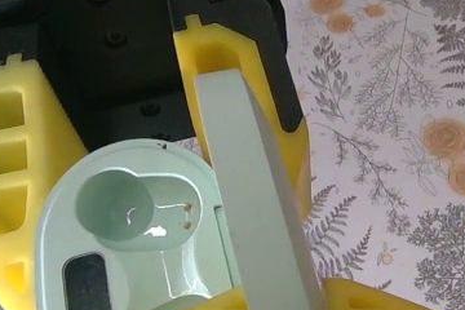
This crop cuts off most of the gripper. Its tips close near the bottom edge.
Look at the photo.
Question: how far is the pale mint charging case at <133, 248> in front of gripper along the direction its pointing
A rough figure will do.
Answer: 1 centimeter

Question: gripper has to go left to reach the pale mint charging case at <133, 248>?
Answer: yes

